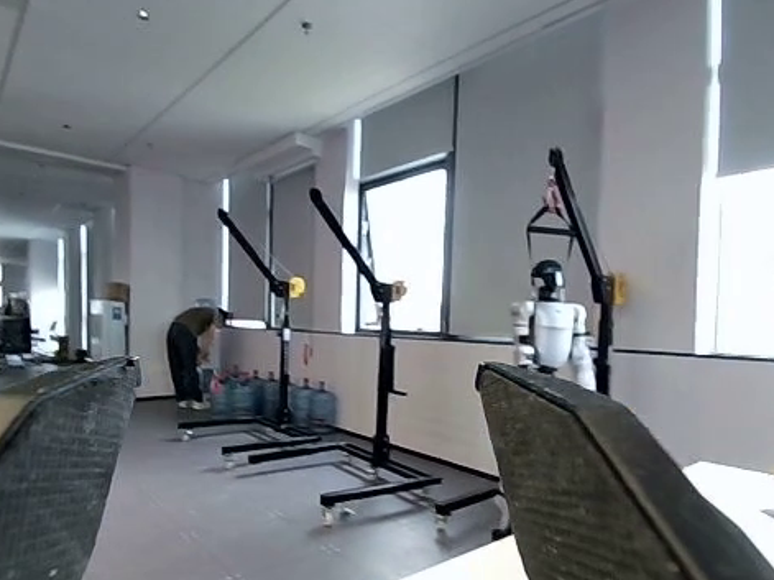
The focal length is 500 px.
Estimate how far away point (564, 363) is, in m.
1.96
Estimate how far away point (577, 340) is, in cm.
198.0
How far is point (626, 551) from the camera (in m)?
0.06
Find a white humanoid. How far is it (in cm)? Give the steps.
Location: (552, 337)
Endpoints: (515, 330), (585, 323)
Apparent span = √((585 − 515)² + (330 − 323)²) = 70 px
True span ≈ 27.9 cm
Distance = focal length × true span ÷ apparent span = 500 × 27.9 ÷ 70 = 199.3 cm
